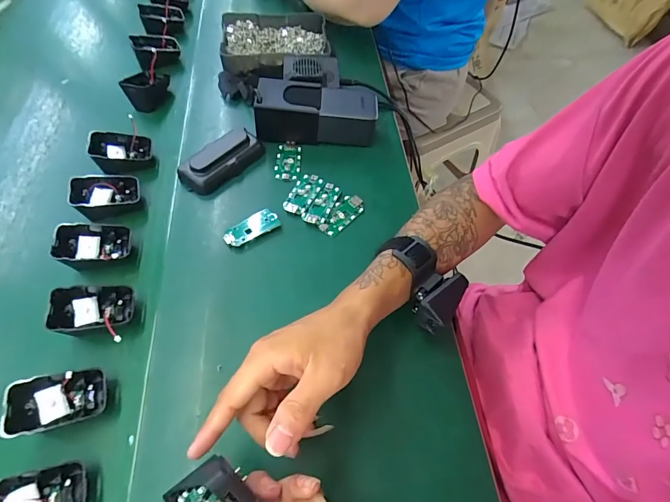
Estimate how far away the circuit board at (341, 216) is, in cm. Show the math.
Endpoints: (360, 198), (325, 233)
True span ~ 6.0 cm
Span in pixels = sqrt((360 - 325)**2 + (233 - 198)**2) = 49 px
Focal length ~ 370 px
Distance = focal length * true span / span in pixels = 370 * 6.0 / 49 = 45.3 cm
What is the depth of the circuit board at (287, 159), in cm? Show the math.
Endpoints: (287, 142), (287, 181)
True span ~ 5.1 cm
Span in pixels = 181 - 142 = 39 px
Distance = focal length * true span / span in pixels = 370 * 5.1 / 39 = 48.4 cm
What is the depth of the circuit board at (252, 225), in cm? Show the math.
Endpoints: (224, 241), (277, 215)
True span ~ 6.7 cm
Span in pixels = sqrt((277 - 224)**2 + (241 - 215)**2) = 59 px
Distance = focal length * true span / span in pixels = 370 * 6.7 / 59 = 42.0 cm
